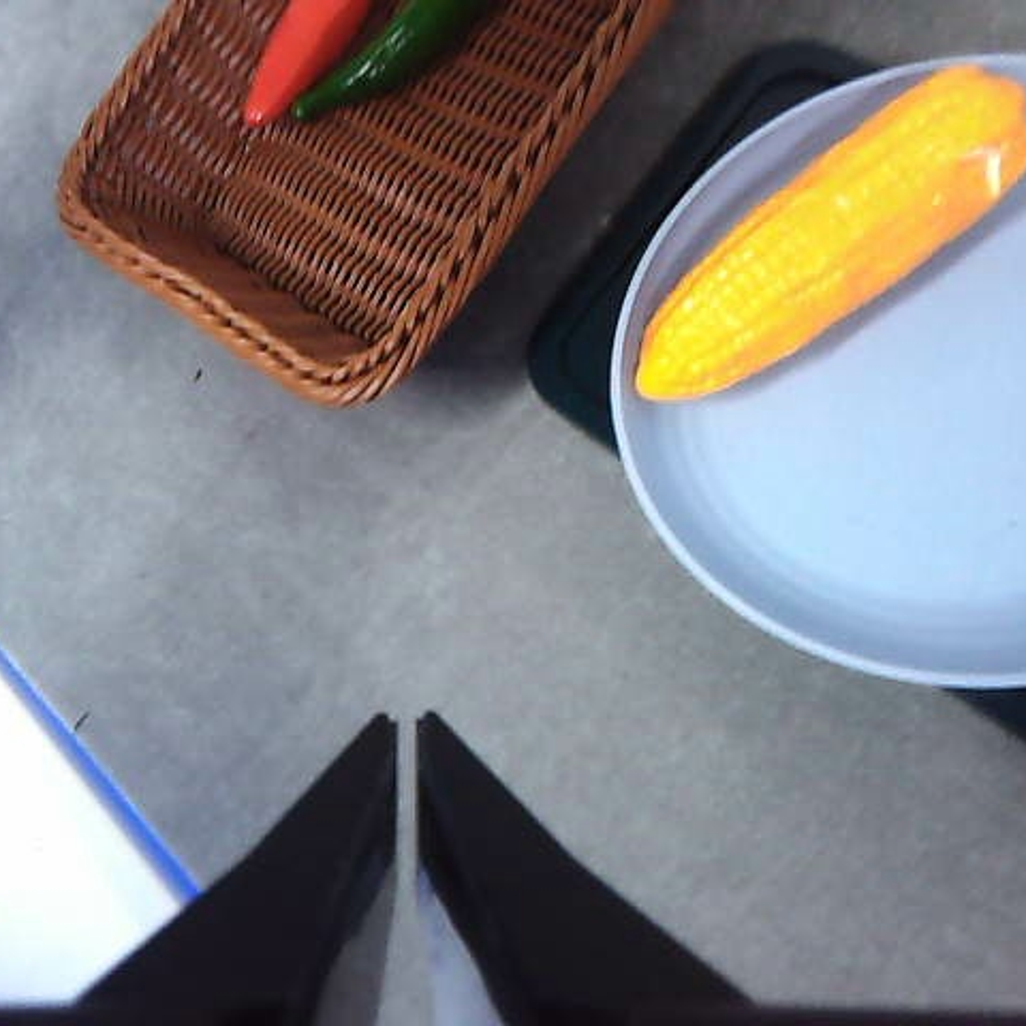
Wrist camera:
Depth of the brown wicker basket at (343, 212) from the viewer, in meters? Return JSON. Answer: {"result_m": 0.406}
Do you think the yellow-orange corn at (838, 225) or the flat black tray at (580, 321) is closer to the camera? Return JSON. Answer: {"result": "yellow-orange corn"}
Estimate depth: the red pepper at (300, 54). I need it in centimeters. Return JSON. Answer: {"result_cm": 40.3}
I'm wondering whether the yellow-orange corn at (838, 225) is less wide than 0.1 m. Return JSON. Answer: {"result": true}
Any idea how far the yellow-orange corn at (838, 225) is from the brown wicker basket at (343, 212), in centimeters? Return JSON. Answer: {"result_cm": 19.9}
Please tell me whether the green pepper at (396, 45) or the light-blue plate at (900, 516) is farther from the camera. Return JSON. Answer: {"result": "green pepper"}
